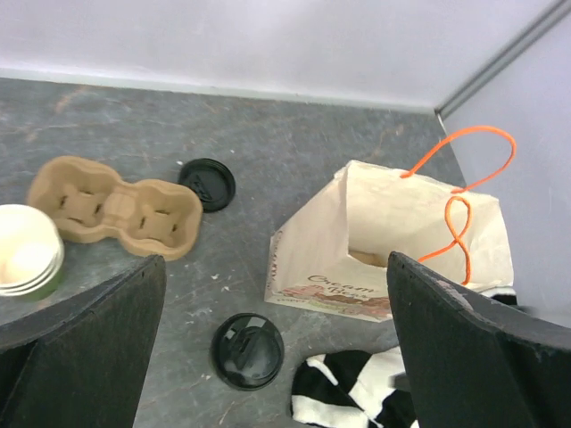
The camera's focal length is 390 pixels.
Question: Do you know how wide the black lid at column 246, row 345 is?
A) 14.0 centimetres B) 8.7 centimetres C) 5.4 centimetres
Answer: B) 8.7 centimetres

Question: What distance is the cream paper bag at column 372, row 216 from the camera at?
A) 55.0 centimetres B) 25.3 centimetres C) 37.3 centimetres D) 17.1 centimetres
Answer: A) 55.0 centimetres

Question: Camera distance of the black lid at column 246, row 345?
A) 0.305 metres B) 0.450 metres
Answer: B) 0.450 metres

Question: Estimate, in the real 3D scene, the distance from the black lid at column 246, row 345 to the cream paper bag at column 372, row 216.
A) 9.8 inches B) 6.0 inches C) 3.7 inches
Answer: A) 9.8 inches

